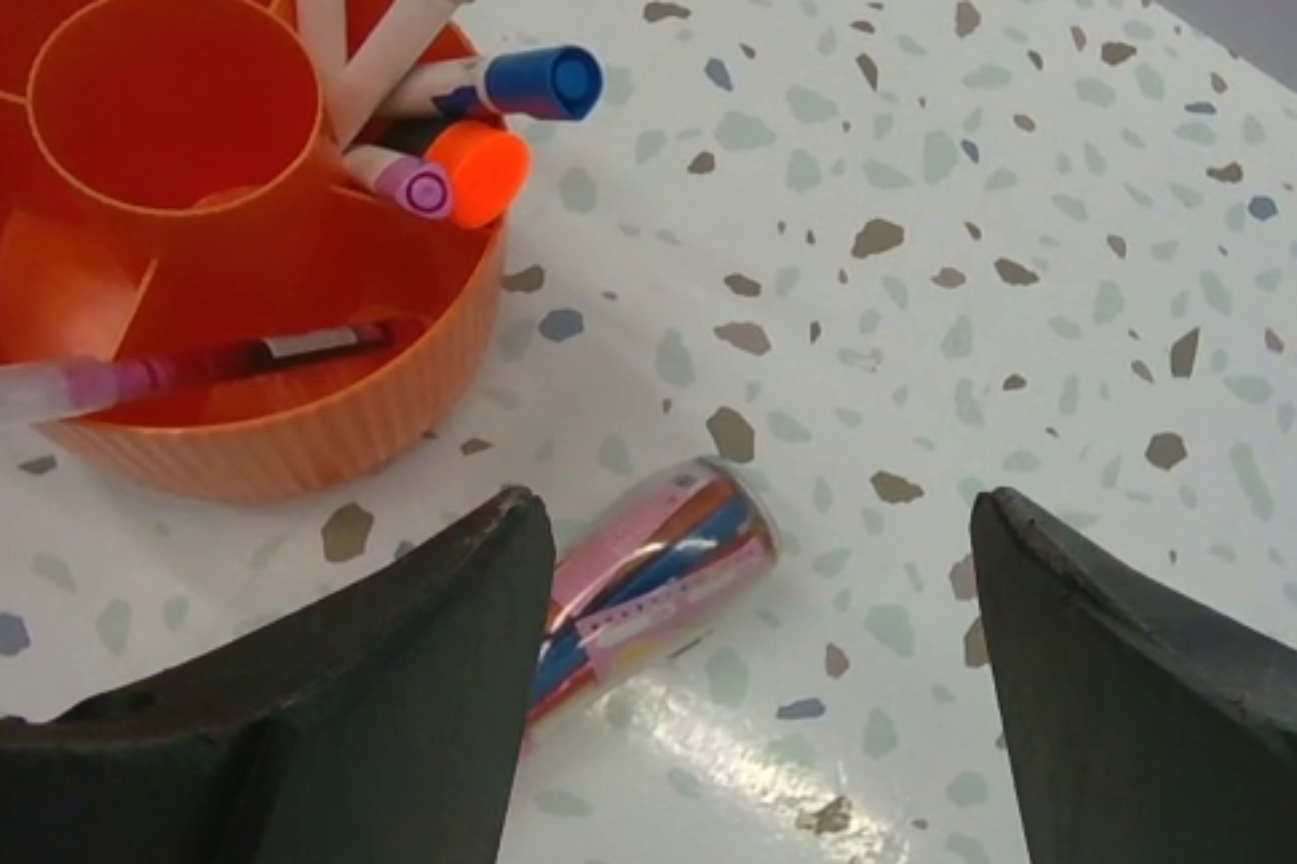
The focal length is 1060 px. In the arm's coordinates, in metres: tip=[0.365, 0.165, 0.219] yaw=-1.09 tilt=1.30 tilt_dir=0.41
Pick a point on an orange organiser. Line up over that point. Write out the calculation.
Orange organiser: pixel (54, 116)
Going straight down, the gripper lands at: (623, 681)
Gap right in the picture ≈ -0.145 m
Gap up in the picture ≈ 0.108 m
Picture right, in the arm's axes = (cos(yaw), sin(yaw)) = (cos(-1.09), sin(-1.09)) = (0.462, -0.887)
Picture up, in the arm's axes = (-sin(yaw), cos(yaw)) = (0.887, 0.462)
Move = gap right · picture right + gap up · picture up = -0.145 · (0.462, -0.887) + 0.108 · (0.887, 0.462) = (0.029, 0.179) m
Target = tip + move = (0.365, 0.165) + (0.029, 0.179) = (0.394, 0.344) m
Distance to move = √(0.029² + 0.179²) = 0.181 m
Lined up already (within 0.02 m)? 0.181 ≥ 0.02, so no
